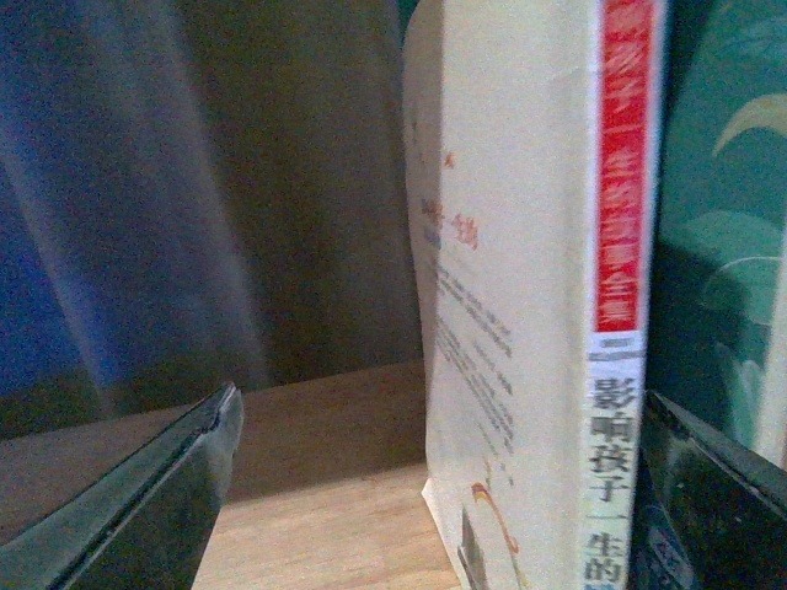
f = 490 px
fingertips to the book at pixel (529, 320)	2.6 centimeters
